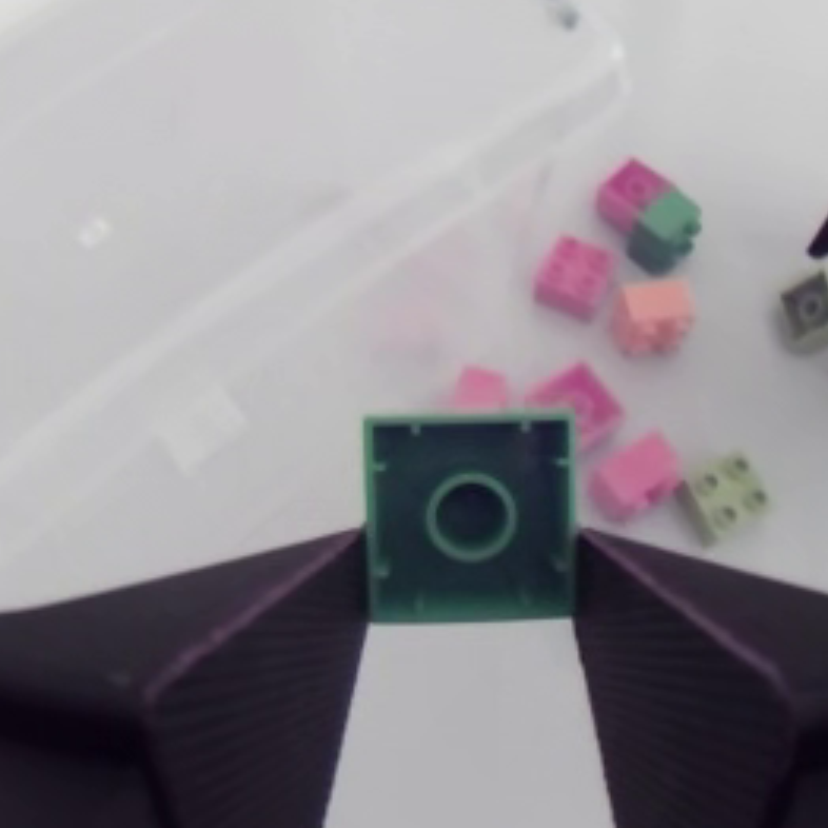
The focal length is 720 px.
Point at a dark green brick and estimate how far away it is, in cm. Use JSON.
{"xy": [472, 510], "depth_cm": 10.4}
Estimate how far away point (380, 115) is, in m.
0.415
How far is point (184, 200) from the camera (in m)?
0.387
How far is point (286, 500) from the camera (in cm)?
30.7
